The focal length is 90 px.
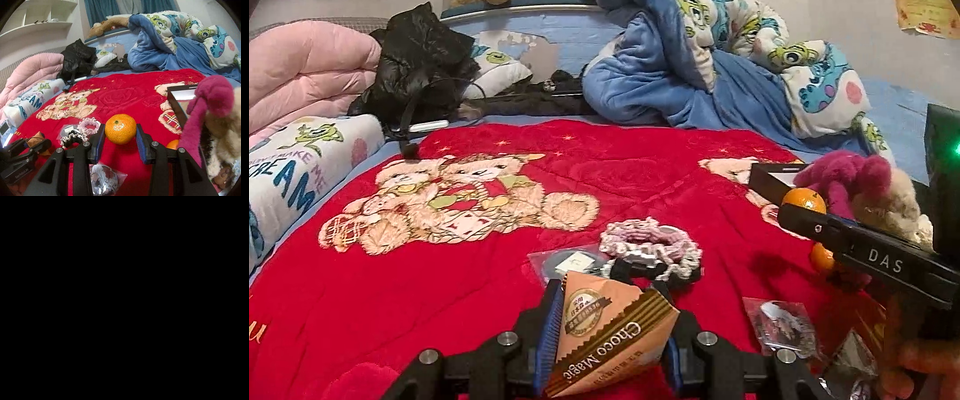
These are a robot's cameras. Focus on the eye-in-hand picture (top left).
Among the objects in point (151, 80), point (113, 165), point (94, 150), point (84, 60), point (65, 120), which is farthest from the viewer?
point (84, 60)

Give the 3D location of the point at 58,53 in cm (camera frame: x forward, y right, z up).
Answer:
(85.4, -77.2, 60.6)

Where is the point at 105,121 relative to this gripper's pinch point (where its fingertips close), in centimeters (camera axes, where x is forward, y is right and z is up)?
(10.7, -3.8, -1.3)

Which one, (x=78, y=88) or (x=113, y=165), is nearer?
(x=113, y=165)

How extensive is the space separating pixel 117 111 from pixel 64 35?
6.136ft

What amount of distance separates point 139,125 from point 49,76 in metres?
1.145

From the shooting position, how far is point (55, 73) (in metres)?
0.882

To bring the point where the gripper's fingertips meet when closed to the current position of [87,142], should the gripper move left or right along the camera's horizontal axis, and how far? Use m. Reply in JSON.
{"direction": "left", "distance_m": 0.032}

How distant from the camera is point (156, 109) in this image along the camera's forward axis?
23.1cm

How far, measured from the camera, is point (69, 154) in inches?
2.52

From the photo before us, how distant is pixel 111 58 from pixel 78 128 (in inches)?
42.77

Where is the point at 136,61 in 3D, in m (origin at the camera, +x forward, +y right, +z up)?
(0.634, 0.125, 0.307)

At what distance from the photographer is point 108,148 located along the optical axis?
0.517ft

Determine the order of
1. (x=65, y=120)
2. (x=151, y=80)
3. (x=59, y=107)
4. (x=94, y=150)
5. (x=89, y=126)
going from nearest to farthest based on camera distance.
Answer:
(x=94, y=150) → (x=89, y=126) → (x=65, y=120) → (x=59, y=107) → (x=151, y=80)

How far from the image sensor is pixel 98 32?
0.945 metres

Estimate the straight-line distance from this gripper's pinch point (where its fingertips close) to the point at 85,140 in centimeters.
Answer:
8.7

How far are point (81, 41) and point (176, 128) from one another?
5.213ft

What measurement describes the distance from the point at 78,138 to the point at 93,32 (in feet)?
4.782

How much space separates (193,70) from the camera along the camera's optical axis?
41.1 centimetres

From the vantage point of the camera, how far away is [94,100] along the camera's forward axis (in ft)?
1.195

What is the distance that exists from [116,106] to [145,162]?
0.760 feet

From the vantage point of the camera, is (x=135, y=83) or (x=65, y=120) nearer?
(x=65, y=120)

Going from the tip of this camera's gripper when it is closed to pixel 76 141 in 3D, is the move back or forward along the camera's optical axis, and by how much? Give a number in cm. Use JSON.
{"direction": "forward", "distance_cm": 2.3}

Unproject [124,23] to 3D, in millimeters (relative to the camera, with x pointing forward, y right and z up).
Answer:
(825, 54, 949)

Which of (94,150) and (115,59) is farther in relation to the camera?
(115,59)

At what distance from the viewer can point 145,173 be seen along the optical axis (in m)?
0.103

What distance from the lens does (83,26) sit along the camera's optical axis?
1061 mm
